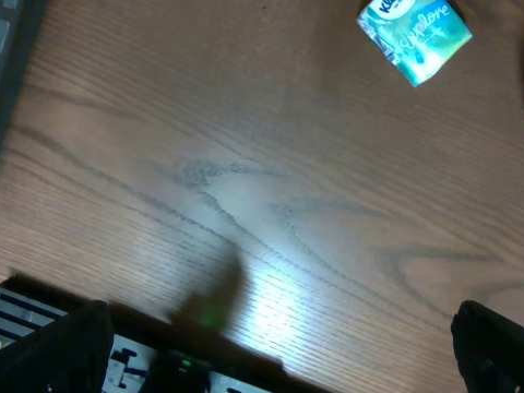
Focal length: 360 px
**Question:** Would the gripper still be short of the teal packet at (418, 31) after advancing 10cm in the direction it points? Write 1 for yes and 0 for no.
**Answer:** 1

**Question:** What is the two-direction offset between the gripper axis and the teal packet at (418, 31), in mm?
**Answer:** Right: 108mm, then up: 68mm

